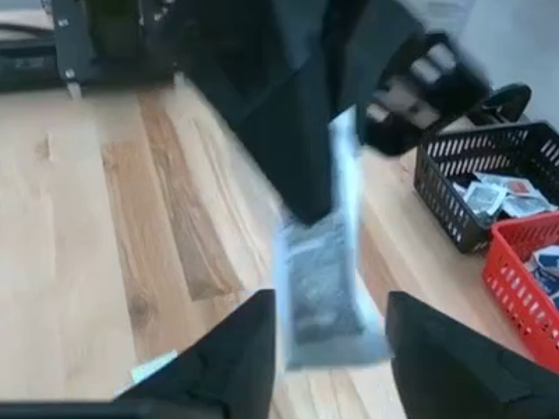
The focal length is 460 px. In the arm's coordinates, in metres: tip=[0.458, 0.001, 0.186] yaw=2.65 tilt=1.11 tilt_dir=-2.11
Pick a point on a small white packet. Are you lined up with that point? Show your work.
Small white packet: pixel (324, 277)
Going straight down, the gripper lands at: (334, 308)
Offset right in the picture ~ -0.003 m
Offset up in the picture ~ 0.008 m
Picture right, in the arm's axes = (cos(yaw), sin(yaw)) = (cos(2.65), sin(2.65)) = (-0.882, 0.472)
Picture up, in the arm's axes = (-sin(yaw), cos(yaw)) = (-0.472, -0.882)
Move = offset right * picture right + offset up * picture up = -0.003 * (-0.882, 0.472) + 0.008 * (-0.472, -0.882) = (-0.001, -0.008) m
Goal = tip + move = (0.458, 0.001) + (-0.001, -0.008) = (0.457, -0.007) m
Distance to move = sqrt((-0.001)**2 + (-0.008)**2) = 0.008 m
Lined up (within 0.02 m)? 0.008 < 0.02, so yes
